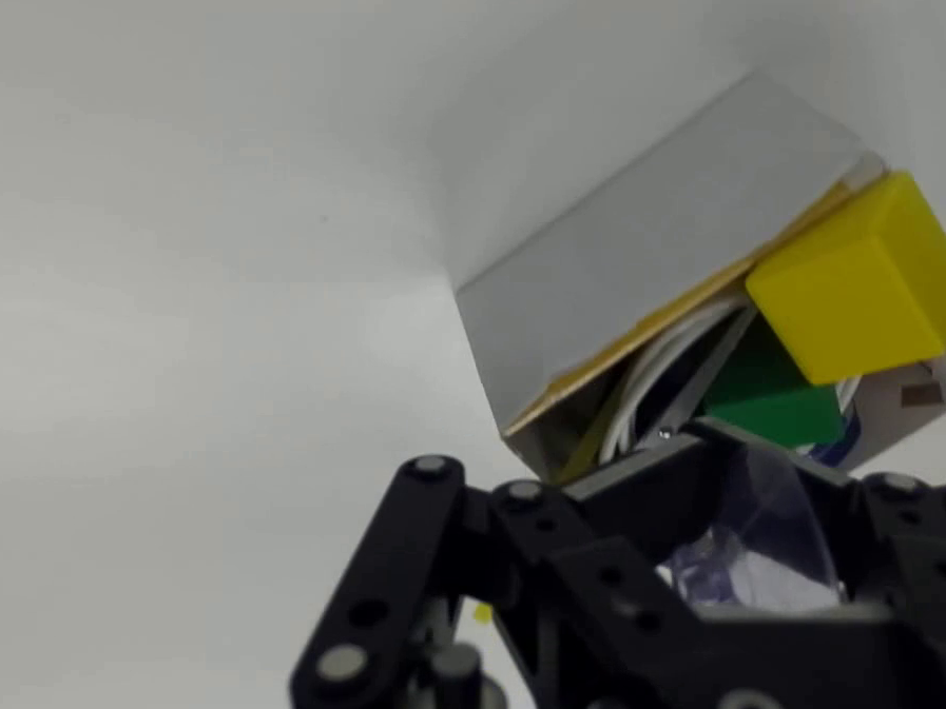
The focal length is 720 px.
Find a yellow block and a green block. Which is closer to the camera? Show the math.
Yellow block: pixel (857, 291), depth: about 23.3 cm
Green block: pixel (764, 398), depth: about 29.5 cm
Comparison: 23.3 < 29.5
Answer: yellow block
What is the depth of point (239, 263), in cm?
31.4
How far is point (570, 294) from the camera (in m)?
0.30
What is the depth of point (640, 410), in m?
0.31
